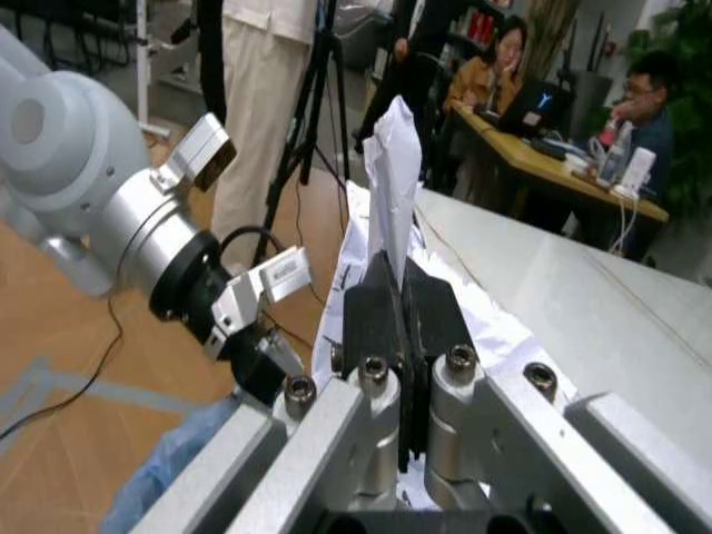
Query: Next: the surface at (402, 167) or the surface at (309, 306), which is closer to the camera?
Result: Looks like the surface at (402, 167).
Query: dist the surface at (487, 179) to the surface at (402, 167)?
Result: About 2.00 metres, straight-line.
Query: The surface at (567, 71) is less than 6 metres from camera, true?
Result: Yes
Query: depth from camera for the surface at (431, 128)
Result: Its depth is about 2.36 metres.
